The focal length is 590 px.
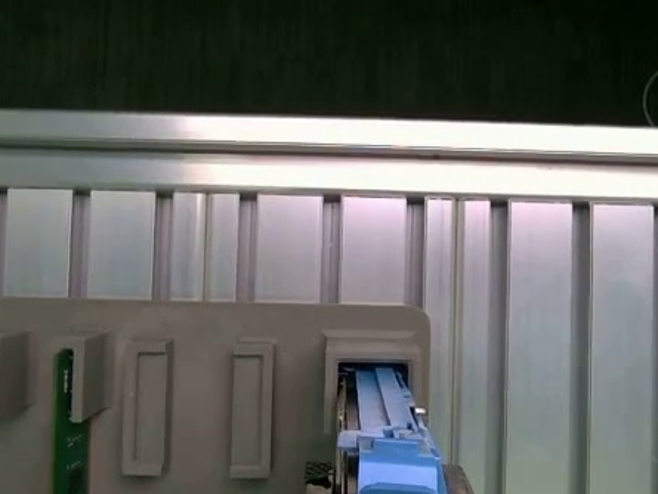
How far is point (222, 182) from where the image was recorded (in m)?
0.28

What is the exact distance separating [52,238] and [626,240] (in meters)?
0.27

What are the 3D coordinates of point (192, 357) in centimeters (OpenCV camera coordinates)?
(-6.1, 4.9, 26.4)

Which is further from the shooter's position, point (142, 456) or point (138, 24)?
point (138, 24)

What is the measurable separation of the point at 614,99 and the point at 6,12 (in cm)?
114.4

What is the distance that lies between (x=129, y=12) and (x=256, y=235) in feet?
3.15

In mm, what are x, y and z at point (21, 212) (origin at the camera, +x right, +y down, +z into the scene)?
(-144, -16, 277)

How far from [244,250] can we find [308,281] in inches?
1.32

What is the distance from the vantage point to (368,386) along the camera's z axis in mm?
214

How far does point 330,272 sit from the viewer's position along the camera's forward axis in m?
0.28

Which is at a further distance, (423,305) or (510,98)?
(510,98)

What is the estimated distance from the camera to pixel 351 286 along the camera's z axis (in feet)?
0.90

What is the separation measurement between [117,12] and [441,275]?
3.324 feet

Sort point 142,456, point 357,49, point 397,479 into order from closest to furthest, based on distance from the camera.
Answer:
point 397,479
point 142,456
point 357,49

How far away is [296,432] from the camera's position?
0.863 feet

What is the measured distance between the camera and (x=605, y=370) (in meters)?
0.27

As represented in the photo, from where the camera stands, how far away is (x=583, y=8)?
1.08 m

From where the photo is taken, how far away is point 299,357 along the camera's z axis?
264 millimetres

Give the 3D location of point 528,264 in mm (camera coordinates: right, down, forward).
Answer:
(95, 8, 275)

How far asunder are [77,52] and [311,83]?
433 millimetres

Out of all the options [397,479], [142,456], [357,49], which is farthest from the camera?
[357,49]

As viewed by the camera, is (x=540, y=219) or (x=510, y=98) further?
(x=510, y=98)

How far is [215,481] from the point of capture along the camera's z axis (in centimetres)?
26.4
